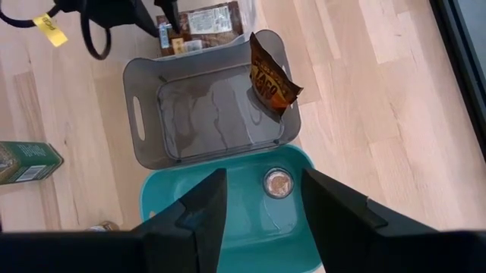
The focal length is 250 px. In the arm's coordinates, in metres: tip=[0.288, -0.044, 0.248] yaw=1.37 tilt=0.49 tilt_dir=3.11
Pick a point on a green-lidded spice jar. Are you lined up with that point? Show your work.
Green-lidded spice jar: at (31, 159)
Going straight down, the gripper lands at: (266, 171)
Error right in the picture ≈ -0.311 m
Error up in the picture ≈ 0.015 m
Picture right, in the arm's axes = (cos(yaw), sin(yaw)) = (cos(1.37), sin(1.37)) = (0.199, 0.980)
Picture up, in the arm's axes = (-sin(yaw), cos(yaw)) = (-0.980, 0.199)
Move = error right · picture right + error up · picture up = -0.311 · (0.199, 0.980) + 0.015 · (-0.980, 0.199) = (-0.077, -0.302) m
Target = tip + move = (0.288, -0.044) + (-0.077, -0.302) = (0.211, -0.346) m
Length of the move = √((-0.077)² + (-0.302)²) = 0.312 m
Lined up (within 0.02 m)? 0.312 ≥ 0.02, so no
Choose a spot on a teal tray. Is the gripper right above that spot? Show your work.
Teal tray: at (269, 245)
Going straight down, the gripper lands at: (266, 171)
Error right in the picture ≈ 0.003 m
Error up in the picture ≈ -0.102 m
Picture right, in the arm's axes = (cos(yaw), sin(yaw)) = (cos(1.37), sin(1.37)) = (0.199, 0.980)
Picture up, in the arm's axes = (-sin(yaw), cos(yaw)) = (-0.980, 0.199)
Move = error right · picture right + error up · picture up = 0.003 · (0.199, 0.980) + (-0.102) · (-0.980, 0.199) = (0.101, -0.017) m
Target = tip + move = (0.288, -0.044) + (0.101, -0.017) = (0.389, -0.061) m
Length of the move = √(0.101² + (-0.017)²) = 0.102 m
Lined up (within 0.02 m)? 0.102 ≥ 0.02, so no
